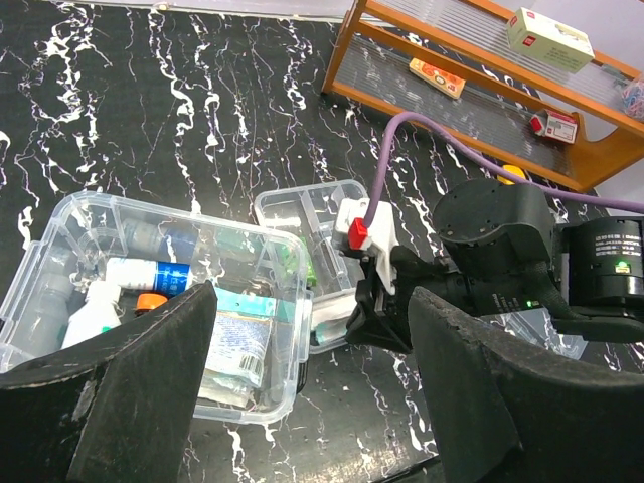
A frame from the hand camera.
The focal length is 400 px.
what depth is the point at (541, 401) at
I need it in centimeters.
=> 6.2 cm.
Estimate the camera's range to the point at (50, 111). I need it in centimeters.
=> 48.1 cm.
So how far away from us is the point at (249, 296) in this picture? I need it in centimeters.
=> 42.7 cm.
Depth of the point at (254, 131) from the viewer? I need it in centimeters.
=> 55.7 cm.
